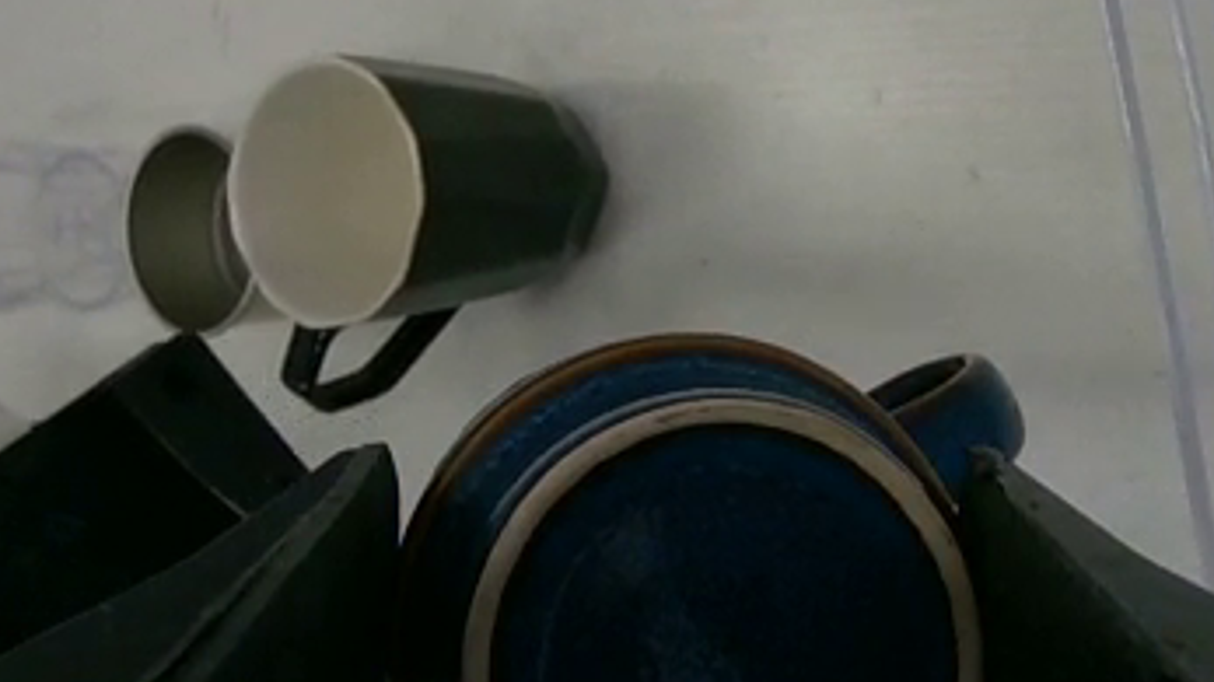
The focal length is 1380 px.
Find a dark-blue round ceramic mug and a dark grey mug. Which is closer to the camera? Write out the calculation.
Dark-blue round ceramic mug: at (694, 666), depth ≈ 12.6 cm
Dark grey mug: at (404, 194), depth ≈ 40.7 cm
Depths: 12.6 < 40.7
Closer to the camera: dark-blue round ceramic mug
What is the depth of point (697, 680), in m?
0.126
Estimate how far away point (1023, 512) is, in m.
0.117
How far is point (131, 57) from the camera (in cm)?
64.2
